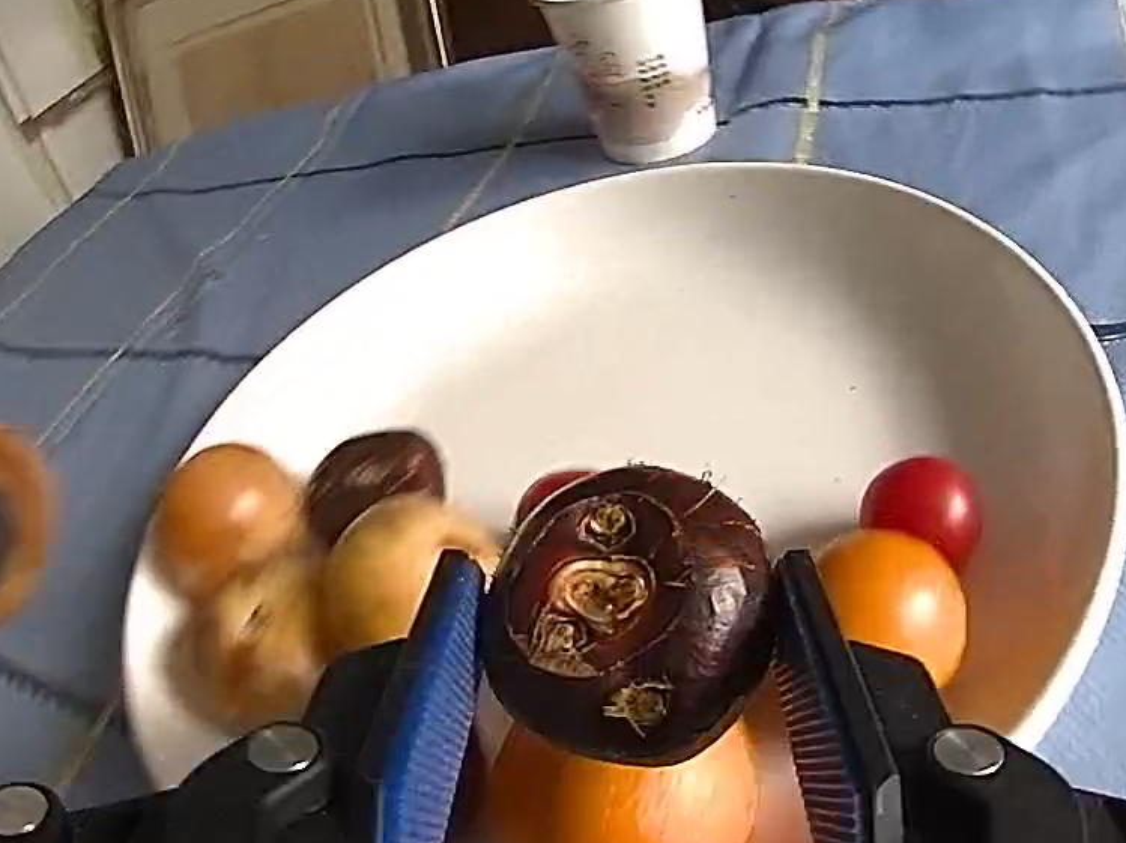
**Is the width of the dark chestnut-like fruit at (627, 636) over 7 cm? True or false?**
False.

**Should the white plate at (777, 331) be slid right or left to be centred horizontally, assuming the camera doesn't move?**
Left.

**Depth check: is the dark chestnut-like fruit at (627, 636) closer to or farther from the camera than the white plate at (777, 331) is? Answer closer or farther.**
Closer.

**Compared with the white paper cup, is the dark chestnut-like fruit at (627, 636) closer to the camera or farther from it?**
Closer.

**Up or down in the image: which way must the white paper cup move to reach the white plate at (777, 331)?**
Down.

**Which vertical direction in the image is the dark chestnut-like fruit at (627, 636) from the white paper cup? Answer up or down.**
Down.

